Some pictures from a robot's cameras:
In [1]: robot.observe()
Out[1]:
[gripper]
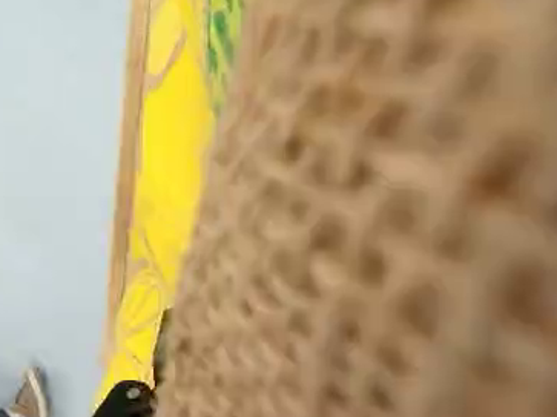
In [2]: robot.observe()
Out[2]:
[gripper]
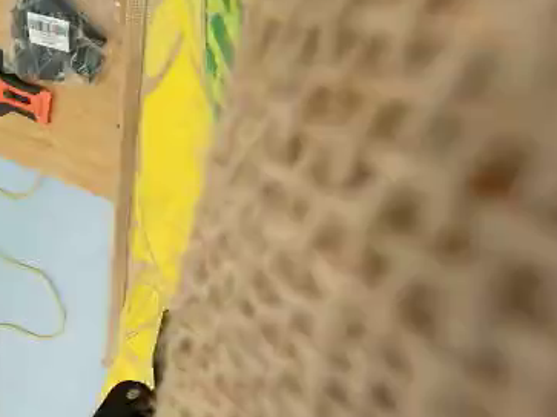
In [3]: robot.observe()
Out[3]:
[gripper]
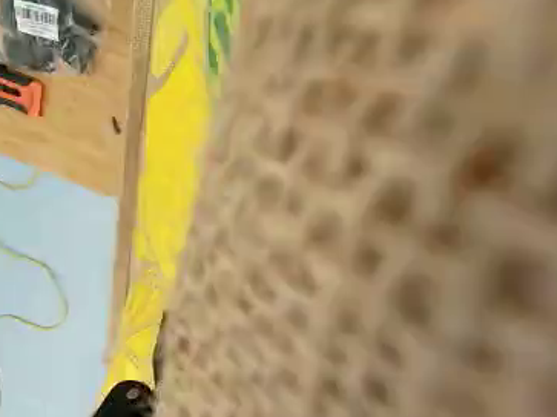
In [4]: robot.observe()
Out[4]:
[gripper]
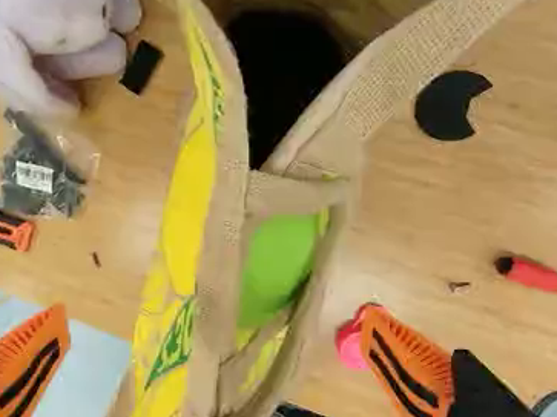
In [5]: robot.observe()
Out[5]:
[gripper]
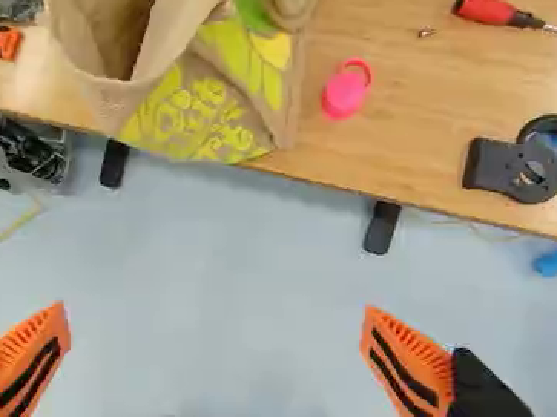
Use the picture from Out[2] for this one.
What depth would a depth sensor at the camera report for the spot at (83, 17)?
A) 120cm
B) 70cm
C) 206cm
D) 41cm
D
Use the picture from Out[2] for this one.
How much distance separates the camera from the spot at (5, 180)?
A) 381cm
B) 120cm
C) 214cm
B
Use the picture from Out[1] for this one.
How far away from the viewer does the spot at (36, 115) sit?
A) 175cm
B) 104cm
B
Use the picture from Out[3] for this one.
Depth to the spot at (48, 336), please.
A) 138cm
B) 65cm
A
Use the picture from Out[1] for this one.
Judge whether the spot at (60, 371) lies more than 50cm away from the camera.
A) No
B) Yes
B
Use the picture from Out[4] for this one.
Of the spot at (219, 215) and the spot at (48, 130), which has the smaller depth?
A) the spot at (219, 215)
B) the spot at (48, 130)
A
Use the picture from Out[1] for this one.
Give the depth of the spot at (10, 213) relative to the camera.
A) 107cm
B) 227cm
A
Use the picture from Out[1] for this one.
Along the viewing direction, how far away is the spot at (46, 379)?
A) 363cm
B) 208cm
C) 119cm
C
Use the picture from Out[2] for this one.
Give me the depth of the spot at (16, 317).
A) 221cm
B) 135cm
B
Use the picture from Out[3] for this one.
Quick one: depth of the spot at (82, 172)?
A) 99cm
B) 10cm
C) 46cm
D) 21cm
C
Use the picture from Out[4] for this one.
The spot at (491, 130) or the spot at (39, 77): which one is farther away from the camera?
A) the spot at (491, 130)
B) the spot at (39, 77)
A
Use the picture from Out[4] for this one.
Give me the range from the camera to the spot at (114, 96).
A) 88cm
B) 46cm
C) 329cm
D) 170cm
B
